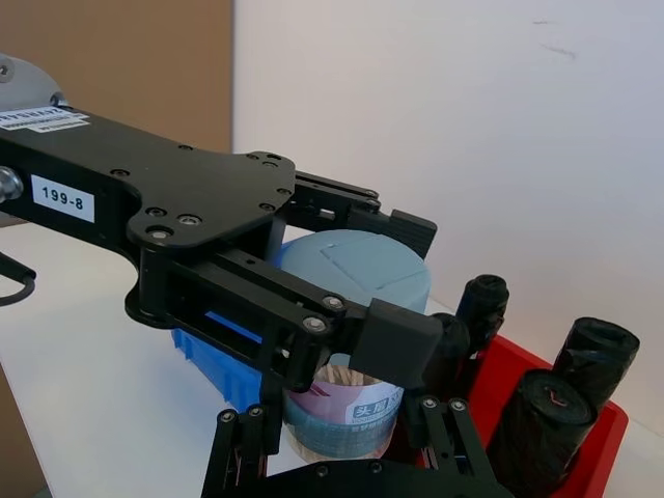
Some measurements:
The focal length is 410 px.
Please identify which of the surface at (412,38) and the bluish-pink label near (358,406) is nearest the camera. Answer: the bluish-pink label near (358,406)
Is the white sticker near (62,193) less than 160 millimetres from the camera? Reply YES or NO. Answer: YES
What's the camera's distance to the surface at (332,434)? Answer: 14 centimetres
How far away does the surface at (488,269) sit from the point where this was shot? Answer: 54 centimetres
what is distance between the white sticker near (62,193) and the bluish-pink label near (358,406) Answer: 11 centimetres
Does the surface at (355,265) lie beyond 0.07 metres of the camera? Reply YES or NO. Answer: YES
